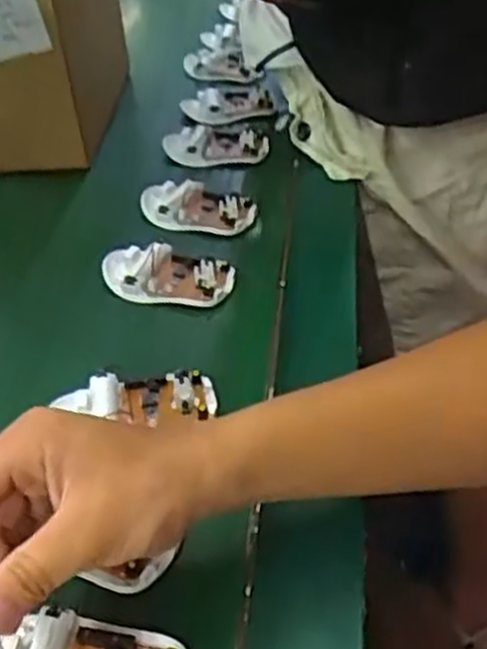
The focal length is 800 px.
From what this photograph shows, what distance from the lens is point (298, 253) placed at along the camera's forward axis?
634mm

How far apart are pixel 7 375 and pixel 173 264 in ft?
0.752

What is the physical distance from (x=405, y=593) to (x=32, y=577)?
86.5cm

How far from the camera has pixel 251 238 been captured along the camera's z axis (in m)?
0.640

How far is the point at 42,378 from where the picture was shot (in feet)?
2.353

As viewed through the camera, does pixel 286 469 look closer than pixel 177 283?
Yes

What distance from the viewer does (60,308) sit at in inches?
27.55

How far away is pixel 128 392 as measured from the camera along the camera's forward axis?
0.479 metres

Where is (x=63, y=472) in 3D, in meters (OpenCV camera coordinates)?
(-0.073, 0.060, 0.322)

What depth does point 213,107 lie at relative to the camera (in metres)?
0.811

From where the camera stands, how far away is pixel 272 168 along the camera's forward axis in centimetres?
74.6

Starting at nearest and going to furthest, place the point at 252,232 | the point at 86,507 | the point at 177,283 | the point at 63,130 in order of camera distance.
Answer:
the point at 86,507, the point at 177,283, the point at 252,232, the point at 63,130

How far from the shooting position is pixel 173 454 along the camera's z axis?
327 millimetres

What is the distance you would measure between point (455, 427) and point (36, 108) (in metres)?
0.503

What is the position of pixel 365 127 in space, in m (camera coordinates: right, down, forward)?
(0.101, -0.164, 0.669)

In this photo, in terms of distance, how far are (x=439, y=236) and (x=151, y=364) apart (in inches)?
11.35

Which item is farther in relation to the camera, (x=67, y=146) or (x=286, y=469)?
(x=67, y=146)

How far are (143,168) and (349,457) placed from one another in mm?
471

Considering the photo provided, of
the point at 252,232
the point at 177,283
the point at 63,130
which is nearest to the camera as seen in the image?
the point at 177,283

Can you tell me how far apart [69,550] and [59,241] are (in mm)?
410

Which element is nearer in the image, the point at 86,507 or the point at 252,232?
the point at 86,507

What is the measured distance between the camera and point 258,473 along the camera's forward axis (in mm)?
340

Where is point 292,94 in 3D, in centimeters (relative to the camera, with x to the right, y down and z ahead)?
(4.5, -21.3, 73.7)
